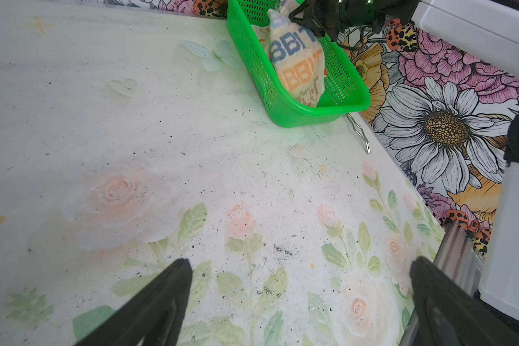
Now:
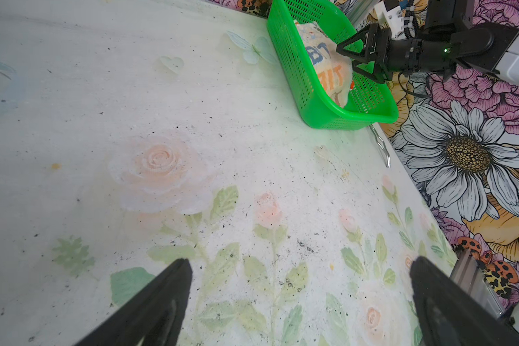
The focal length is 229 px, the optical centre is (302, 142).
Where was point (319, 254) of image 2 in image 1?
[298, 255]
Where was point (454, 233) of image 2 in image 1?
[441, 207]
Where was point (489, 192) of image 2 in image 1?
[470, 163]
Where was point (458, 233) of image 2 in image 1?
[445, 206]
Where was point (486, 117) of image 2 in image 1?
[459, 90]
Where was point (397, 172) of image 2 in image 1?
[379, 156]
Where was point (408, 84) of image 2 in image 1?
[381, 66]
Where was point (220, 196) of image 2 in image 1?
[187, 217]
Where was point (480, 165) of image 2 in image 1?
[459, 137]
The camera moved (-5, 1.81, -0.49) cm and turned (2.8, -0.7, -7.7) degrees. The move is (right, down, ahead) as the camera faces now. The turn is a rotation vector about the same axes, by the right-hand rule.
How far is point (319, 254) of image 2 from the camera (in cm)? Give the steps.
In image 1: (298, 255)
Lens distortion: small, but non-square pixels can throw off triangulation
Depth by eye ~ 34.5 cm
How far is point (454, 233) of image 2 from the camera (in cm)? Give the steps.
In image 1: (441, 207)
Lens distortion: small, but non-square pixels can throw off triangulation
Depth by eye ~ 64.2 cm
